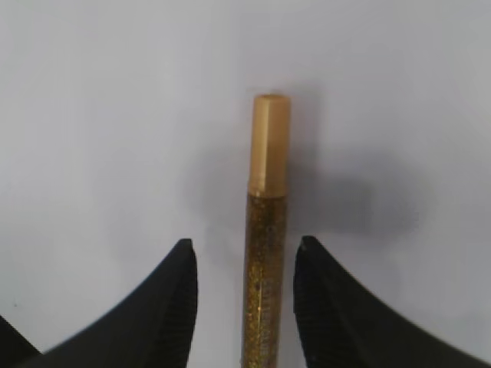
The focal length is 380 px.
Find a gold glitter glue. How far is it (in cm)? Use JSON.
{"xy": [265, 277], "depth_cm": 13.2}
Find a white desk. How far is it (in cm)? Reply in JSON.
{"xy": [92, 116], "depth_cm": 14.0}
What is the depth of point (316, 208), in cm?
13.6
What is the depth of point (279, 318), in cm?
14.4
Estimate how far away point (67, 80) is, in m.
0.138
